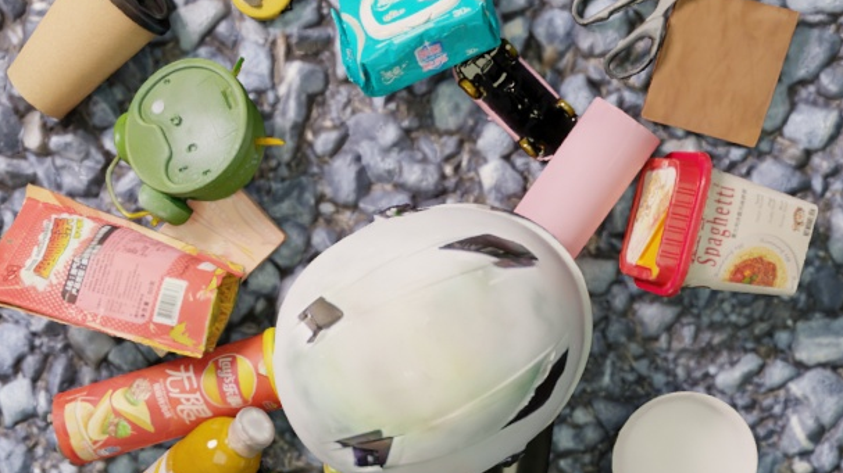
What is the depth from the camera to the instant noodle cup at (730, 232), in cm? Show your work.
Opposite edges: (627, 222), (816, 222)
True size across the line of sight ≈ 15.4 cm
Apparent size = 816 − 627 = 189 px
Focal length ≈ 1270 px
Depth = focal length × true size ÷ apparent size = 1270 × 15.4 ÷ 189 = 103.5 cm
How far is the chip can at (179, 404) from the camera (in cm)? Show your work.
Opposite edges: (55, 436), (272, 368)
True size across the line of sight ≈ 20.0 cm
Apparent size = √((272 − 55)² + (436 − 368)²) = 227 px
Depth = focal length × true size ÷ apparent size = 1270 × 20.0 ÷ 227 = 111.9 cm
